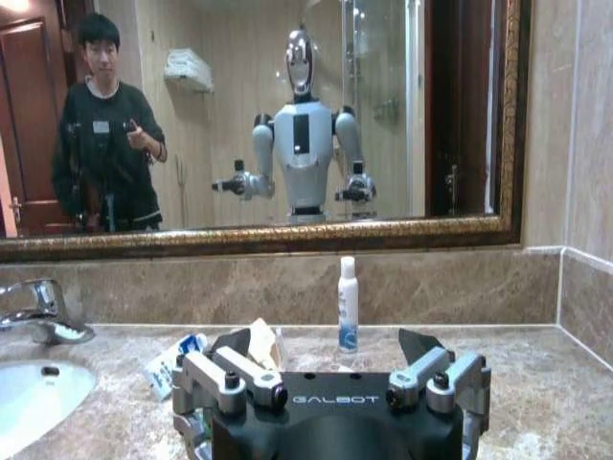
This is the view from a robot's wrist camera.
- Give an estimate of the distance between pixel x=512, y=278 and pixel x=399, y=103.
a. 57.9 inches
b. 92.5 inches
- b. 92.5 inches
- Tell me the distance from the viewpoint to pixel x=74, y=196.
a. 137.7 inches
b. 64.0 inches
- b. 64.0 inches
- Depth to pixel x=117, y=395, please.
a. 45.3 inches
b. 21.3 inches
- b. 21.3 inches
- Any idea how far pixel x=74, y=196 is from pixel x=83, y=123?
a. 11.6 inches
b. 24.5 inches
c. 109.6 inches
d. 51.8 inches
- a. 11.6 inches
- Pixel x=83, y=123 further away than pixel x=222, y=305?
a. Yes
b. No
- a. Yes
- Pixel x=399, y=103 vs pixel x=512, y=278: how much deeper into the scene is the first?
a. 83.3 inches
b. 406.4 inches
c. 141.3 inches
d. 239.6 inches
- a. 83.3 inches
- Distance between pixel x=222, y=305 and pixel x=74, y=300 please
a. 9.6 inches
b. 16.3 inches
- b. 16.3 inches
